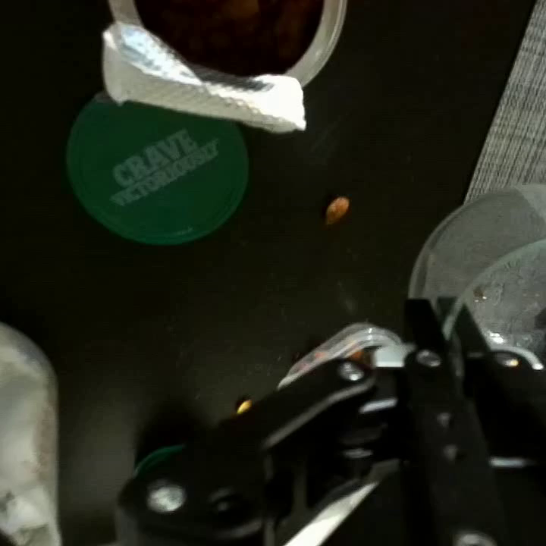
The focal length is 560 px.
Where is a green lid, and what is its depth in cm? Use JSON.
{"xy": [157, 160], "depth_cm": 28.2}
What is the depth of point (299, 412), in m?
0.105
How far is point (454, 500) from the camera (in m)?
0.076
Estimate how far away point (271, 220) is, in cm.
31.6
